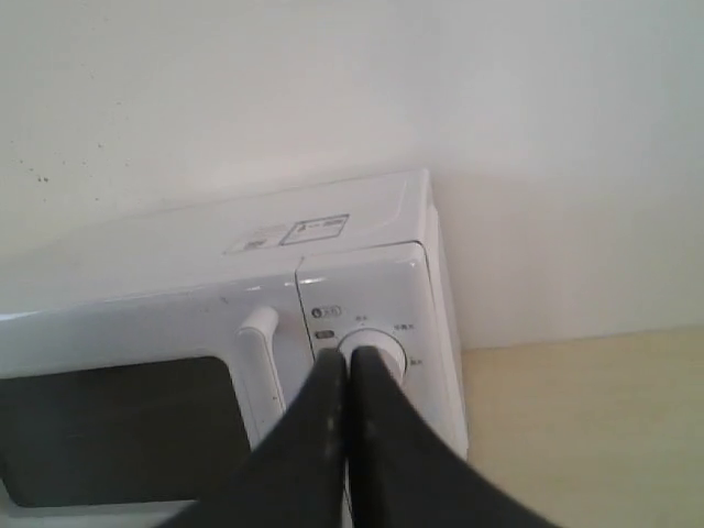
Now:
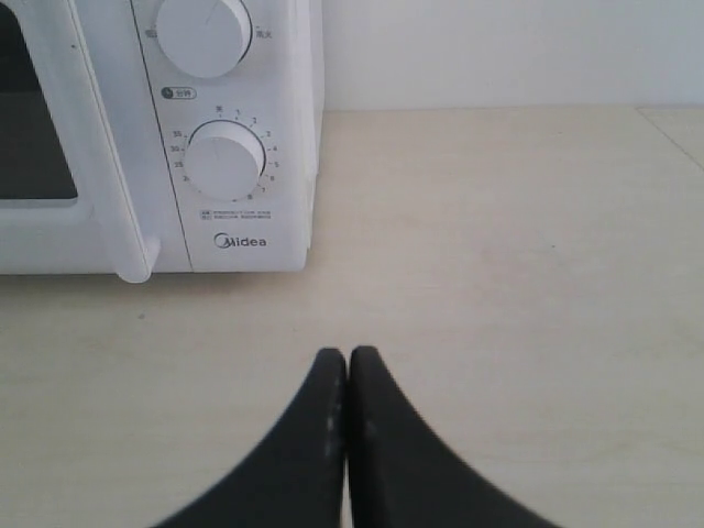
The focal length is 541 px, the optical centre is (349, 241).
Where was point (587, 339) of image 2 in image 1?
out of view
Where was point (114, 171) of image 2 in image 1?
hidden
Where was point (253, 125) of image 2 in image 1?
hidden
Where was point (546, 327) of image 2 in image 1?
out of view
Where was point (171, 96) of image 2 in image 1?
hidden
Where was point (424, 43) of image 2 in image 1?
[548, 286]
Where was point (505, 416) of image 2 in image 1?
out of view
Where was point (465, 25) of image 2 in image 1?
[586, 266]
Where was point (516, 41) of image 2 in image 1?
[642, 273]
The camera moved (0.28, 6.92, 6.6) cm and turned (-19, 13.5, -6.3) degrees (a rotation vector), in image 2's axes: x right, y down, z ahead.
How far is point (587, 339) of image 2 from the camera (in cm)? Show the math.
Same point in image 1: out of view, so can't triangulate
Estimated depth ≈ 34.8 cm
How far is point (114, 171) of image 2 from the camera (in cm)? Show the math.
Same point in image 1: hidden, so can't triangulate
Estimated depth ≈ 30.5 cm
